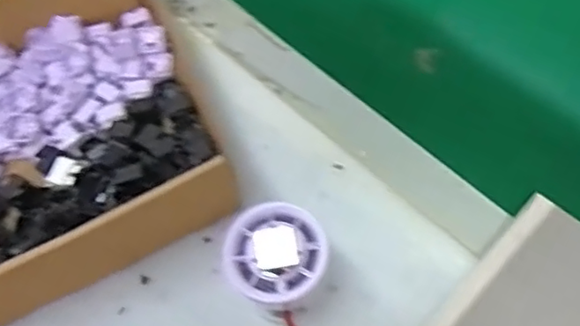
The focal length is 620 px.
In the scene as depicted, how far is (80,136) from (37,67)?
0.237 ft

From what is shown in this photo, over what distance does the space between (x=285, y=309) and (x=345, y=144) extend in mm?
141

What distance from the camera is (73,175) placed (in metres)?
0.428

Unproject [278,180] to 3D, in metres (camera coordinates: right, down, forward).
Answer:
(-0.008, 0.011, 0.423)

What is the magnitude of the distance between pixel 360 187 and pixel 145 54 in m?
0.188

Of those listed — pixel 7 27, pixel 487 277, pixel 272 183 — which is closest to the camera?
pixel 487 277

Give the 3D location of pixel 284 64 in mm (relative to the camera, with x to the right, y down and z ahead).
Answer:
(-5, -76, 481)

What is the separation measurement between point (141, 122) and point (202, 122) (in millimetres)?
43

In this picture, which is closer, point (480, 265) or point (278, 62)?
point (480, 265)

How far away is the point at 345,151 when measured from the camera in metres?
0.441

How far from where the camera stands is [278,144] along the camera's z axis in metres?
0.441

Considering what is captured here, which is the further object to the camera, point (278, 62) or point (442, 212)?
point (278, 62)

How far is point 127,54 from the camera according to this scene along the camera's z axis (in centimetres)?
45.6

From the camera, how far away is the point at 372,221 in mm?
412

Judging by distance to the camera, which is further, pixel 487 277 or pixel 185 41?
pixel 185 41

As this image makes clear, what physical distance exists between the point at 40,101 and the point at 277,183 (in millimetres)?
183

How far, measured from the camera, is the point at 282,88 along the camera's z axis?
0.468m

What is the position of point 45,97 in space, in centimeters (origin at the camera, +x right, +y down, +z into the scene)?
(-18.1, -4.9, 45.9)

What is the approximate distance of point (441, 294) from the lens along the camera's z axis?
383mm

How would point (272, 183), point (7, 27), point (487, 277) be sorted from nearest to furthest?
point (487, 277), point (272, 183), point (7, 27)

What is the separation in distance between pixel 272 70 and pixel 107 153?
13.8cm

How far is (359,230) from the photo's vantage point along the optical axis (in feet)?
1.341

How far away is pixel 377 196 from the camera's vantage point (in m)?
0.422
